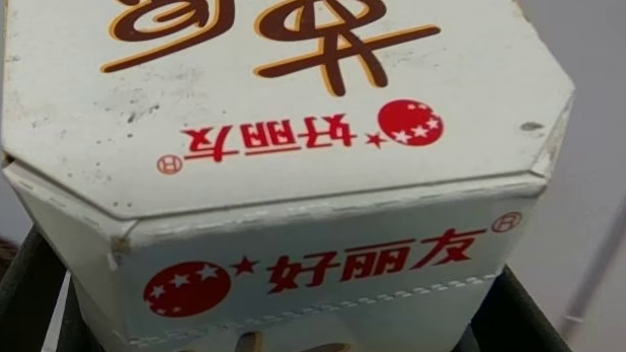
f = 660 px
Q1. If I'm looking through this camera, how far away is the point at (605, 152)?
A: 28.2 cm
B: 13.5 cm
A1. A

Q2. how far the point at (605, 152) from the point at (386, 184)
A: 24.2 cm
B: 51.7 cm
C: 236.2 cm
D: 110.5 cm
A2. A

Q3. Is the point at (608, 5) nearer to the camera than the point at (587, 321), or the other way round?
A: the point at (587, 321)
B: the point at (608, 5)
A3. B

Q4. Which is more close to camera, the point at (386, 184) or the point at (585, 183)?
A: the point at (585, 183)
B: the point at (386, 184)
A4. B

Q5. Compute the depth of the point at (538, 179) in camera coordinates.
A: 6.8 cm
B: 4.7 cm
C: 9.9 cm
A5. A

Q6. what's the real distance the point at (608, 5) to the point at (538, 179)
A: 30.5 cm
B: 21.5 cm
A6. B

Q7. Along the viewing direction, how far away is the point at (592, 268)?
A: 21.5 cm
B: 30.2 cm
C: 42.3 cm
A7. B

